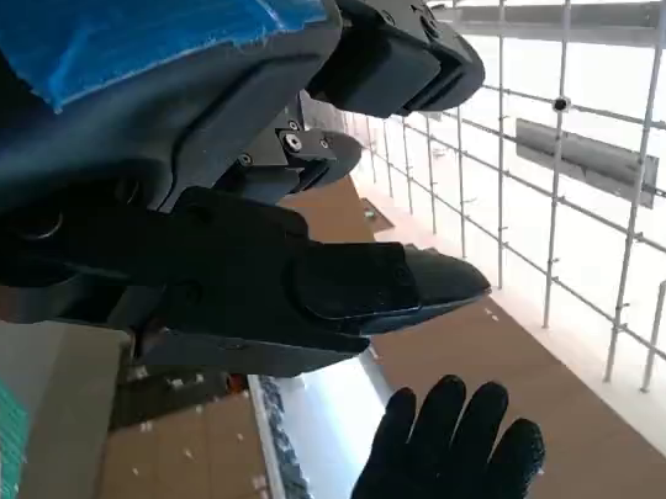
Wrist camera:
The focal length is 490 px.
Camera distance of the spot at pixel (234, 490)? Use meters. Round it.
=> 2.1
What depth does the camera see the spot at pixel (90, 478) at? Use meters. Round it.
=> 2.2
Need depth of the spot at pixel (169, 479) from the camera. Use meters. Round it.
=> 2.2
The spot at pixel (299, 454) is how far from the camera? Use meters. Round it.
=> 2.4
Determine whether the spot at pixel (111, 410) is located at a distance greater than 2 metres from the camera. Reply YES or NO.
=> YES
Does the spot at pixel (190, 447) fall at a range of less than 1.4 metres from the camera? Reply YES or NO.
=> NO
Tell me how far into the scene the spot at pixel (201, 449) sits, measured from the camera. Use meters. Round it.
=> 2.4
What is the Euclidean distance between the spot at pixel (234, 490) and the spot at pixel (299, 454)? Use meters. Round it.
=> 0.4
